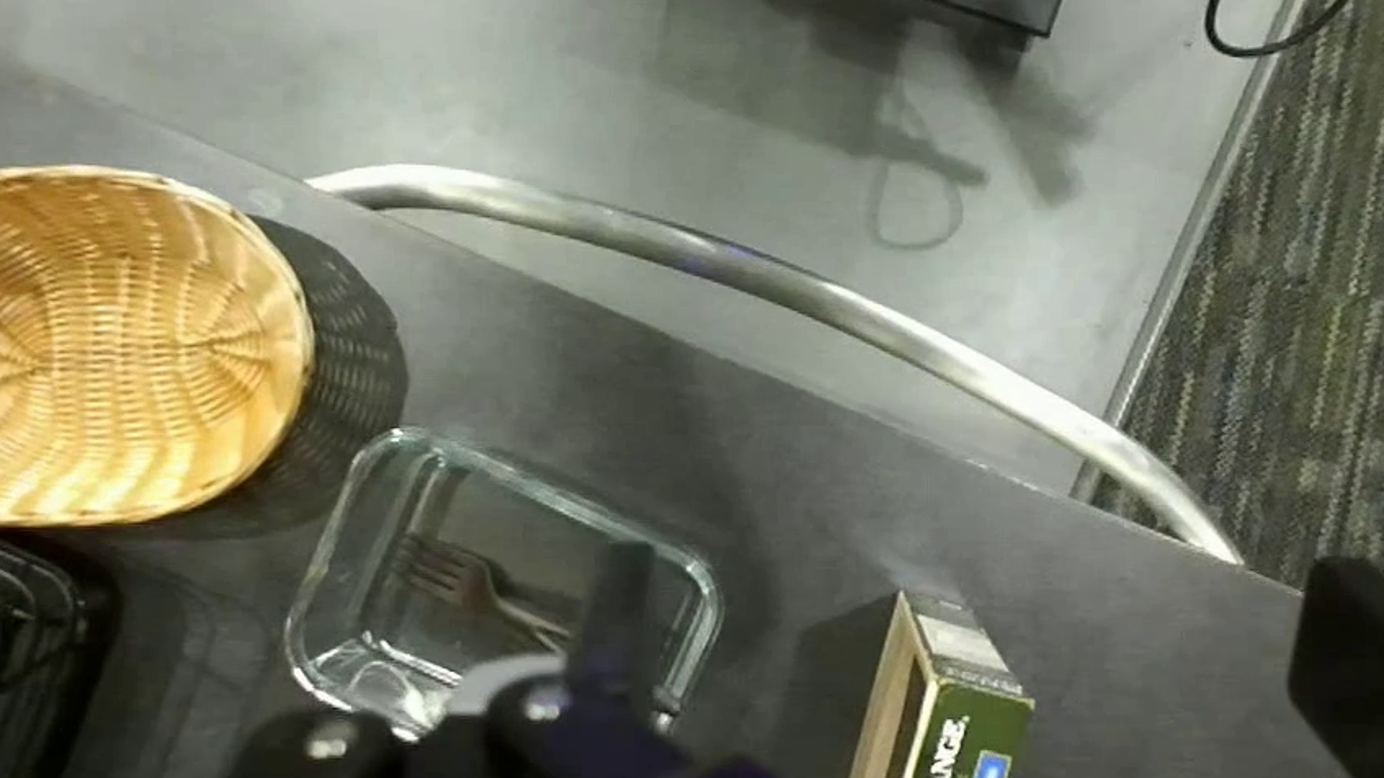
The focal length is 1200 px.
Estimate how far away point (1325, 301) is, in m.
1.447
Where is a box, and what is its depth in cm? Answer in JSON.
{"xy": [935, 737], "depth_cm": 39.7}
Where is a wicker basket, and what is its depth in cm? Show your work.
Pixel: (62, 347)
Opposite edges: (62, 167), (62, 527)
Apparent span = 527 - 167 = 360 px
Real span ≈ 16.1 cm
Distance = focal length · real span / apparent span = 1200 · 16.1 / 360 = 53.7 cm
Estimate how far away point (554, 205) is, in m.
0.664
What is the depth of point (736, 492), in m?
0.580
